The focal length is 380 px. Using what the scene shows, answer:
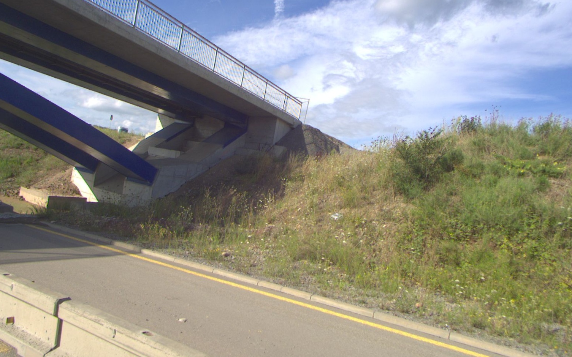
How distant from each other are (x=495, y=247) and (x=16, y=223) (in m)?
11.9

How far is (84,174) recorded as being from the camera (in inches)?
891

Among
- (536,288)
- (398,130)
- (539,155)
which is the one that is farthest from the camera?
(398,130)

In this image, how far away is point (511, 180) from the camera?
10.1 m

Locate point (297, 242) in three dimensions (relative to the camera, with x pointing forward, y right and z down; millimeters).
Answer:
(10418, 305, 1723)

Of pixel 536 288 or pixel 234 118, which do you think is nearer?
pixel 536 288

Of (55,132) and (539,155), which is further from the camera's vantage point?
(55,132)

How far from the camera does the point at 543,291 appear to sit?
6.79m

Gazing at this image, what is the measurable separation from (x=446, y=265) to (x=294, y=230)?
446 centimetres

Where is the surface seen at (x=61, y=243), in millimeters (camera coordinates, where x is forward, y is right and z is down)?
(7570, -4704, 1307)

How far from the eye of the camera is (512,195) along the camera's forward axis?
9.60m

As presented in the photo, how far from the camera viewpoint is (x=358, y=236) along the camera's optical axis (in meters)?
10.4

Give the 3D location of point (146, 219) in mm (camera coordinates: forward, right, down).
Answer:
(10557, -4038, 1127)

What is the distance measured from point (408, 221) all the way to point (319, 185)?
425cm

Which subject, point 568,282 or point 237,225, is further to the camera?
point 237,225

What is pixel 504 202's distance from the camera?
9513 mm

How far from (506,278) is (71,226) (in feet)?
33.1

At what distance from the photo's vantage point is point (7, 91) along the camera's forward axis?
13340mm

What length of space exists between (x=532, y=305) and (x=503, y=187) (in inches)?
195

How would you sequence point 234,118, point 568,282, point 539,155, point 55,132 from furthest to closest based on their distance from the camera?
point 234,118 > point 55,132 > point 539,155 > point 568,282

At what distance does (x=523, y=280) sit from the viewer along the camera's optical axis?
743 cm

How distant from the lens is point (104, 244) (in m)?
8.17

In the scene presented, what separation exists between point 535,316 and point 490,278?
1.44 meters
